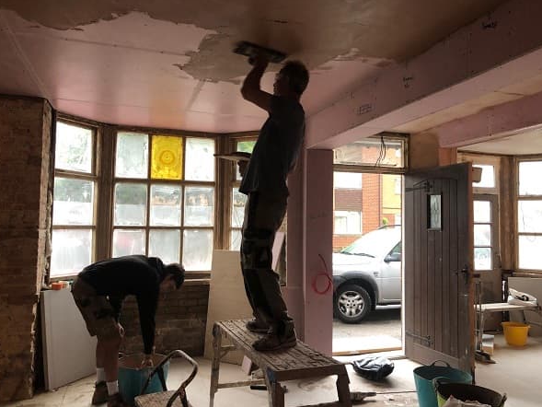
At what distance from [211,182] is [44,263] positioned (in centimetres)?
181

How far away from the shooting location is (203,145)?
4.65 m

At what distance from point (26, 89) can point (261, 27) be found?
7.11 feet

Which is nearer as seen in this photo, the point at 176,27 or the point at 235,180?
the point at 176,27

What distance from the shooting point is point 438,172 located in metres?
4.15

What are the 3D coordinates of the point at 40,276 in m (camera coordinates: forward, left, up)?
(3.51, 1.94, -0.62)

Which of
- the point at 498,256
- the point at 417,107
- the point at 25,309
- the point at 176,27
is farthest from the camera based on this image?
the point at 498,256

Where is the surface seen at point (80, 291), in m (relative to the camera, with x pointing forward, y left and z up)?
(2.86, 1.31, -0.60)

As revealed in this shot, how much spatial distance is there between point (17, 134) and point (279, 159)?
2478 mm

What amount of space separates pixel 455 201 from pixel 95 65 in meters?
3.25

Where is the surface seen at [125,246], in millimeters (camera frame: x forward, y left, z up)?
(4358, 1521, -448)

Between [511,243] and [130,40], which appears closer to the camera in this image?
[130,40]

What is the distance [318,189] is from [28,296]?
8.59 ft

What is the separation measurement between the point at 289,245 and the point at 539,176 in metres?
4.00

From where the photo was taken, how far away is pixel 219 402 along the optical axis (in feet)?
10.5

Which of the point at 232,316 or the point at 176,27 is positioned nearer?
the point at 176,27

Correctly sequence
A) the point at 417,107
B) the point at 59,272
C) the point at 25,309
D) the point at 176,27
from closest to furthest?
the point at 176,27
the point at 417,107
the point at 25,309
the point at 59,272

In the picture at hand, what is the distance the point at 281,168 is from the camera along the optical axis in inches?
81.1

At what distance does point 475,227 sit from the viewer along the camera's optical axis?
222 inches

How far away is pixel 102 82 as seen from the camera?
307 cm

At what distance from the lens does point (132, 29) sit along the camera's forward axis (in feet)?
7.28

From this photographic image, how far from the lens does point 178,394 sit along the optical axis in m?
2.13

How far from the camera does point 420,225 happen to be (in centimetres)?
443
